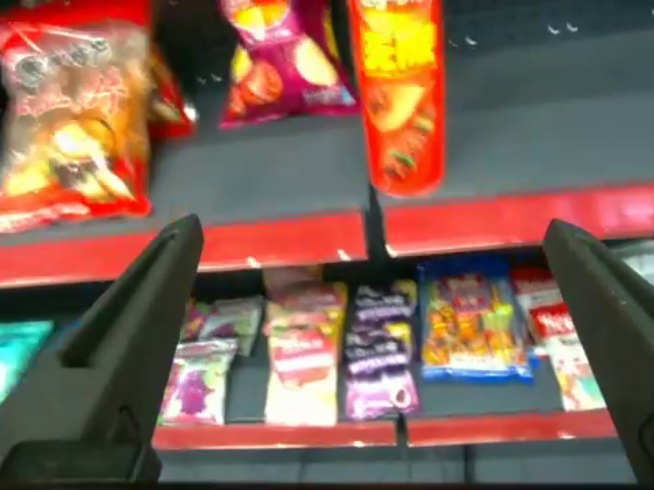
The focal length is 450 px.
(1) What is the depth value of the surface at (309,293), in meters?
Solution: 0.824 m
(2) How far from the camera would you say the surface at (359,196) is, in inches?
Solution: 14.8 in
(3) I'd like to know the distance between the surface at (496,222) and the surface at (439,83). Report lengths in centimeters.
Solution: 11.8 cm
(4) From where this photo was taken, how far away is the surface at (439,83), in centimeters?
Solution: 31.6 cm
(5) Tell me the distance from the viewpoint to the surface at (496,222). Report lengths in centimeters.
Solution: 34.7 cm
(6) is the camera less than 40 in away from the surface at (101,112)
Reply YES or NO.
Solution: YES
